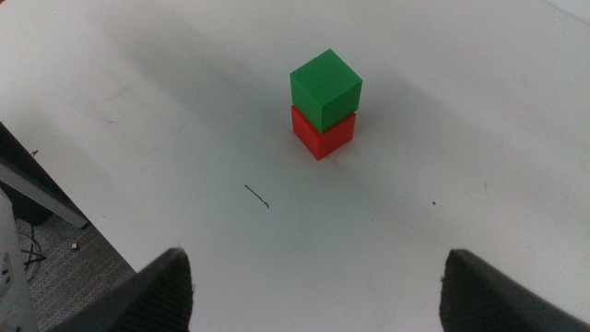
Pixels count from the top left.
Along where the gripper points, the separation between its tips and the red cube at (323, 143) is 31.9 cm.
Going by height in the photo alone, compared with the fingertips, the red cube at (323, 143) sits higher.
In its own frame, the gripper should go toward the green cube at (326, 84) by 2.3 cm to the right and 1.2 cm up.
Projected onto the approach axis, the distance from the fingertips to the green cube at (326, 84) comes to 28.7 cm.
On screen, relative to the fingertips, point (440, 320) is lower.
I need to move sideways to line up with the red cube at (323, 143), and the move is 2.3 cm to the right.
